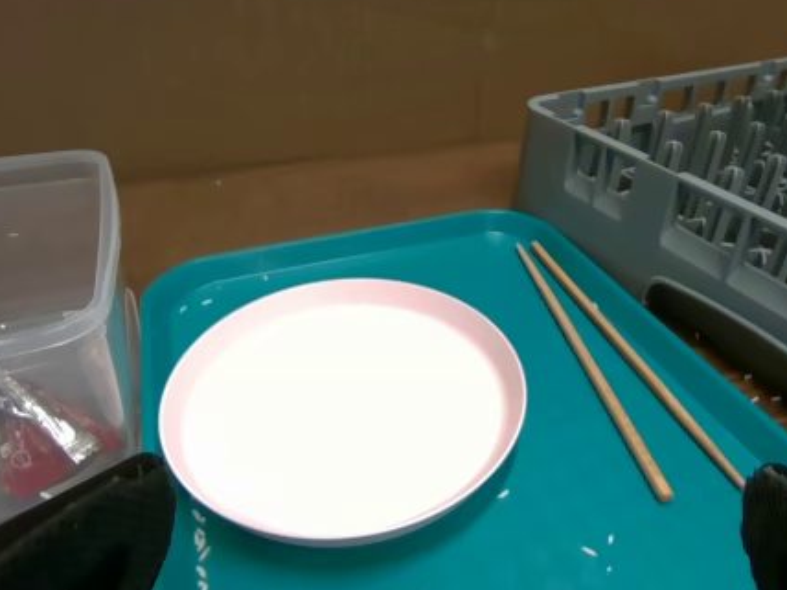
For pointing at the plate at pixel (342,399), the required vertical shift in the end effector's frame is down.
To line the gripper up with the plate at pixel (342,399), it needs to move 6 cm left.
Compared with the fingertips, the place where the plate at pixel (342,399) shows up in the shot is higher.
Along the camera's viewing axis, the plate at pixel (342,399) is 33 cm out.
